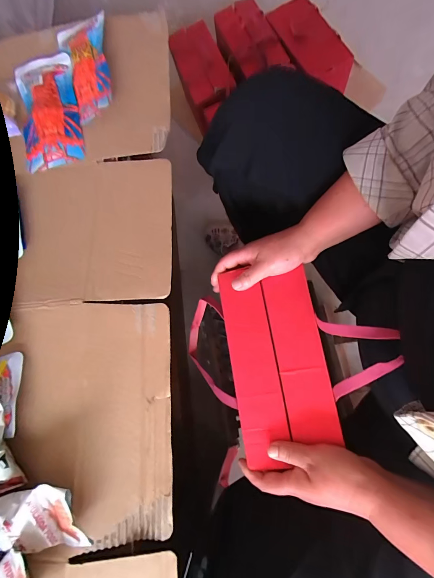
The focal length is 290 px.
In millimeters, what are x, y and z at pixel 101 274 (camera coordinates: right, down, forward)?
(-157, -19, 390)

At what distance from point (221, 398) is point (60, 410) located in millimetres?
204

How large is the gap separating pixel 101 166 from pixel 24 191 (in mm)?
129

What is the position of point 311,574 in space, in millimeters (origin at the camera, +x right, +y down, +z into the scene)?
(96, 291, 292)

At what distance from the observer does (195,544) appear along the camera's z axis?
1.648ft

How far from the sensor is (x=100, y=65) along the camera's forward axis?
1.489ft

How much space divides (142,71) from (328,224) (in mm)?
403

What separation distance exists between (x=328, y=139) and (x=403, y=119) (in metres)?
0.103

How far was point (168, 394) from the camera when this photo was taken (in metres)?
0.358

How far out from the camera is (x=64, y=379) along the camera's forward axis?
356 mm

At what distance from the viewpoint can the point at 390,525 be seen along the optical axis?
0.913 feet

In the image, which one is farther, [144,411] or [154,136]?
[154,136]

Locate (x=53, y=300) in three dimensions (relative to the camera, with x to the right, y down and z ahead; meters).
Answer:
(-0.216, 0.015, 0.380)

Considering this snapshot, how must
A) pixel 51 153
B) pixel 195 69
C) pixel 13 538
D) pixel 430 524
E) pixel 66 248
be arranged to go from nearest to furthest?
pixel 430 524 < pixel 13 538 < pixel 66 248 < pixel 51 153 < pixel 195 69

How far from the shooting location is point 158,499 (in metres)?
0.335

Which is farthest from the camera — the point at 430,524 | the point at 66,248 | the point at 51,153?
the point at 51,153

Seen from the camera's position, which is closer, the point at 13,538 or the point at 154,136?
the point at 13,538

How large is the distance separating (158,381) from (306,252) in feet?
0.834

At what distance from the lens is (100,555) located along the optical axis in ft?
1.028

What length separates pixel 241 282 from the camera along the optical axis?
1.300ft

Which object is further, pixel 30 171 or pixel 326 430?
pixel 30 171

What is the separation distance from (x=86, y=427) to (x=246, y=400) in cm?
19.9

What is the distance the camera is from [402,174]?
30.8 centimetres
